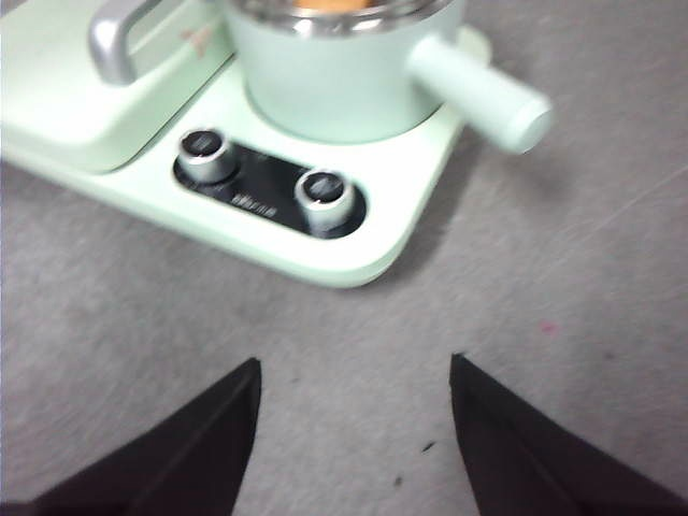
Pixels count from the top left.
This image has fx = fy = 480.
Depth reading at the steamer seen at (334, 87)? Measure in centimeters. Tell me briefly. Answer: From where the picture was taken, the steamer seen at (334, 87) is about 28.7 centimetres away.
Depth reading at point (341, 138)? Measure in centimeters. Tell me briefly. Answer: From where the picture was taken, point (341, 138) is about 32.1 centimetres away.
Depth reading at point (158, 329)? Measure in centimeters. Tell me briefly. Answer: From where the picture was taken, point (158, 329) is about 31.8 centimetres away.
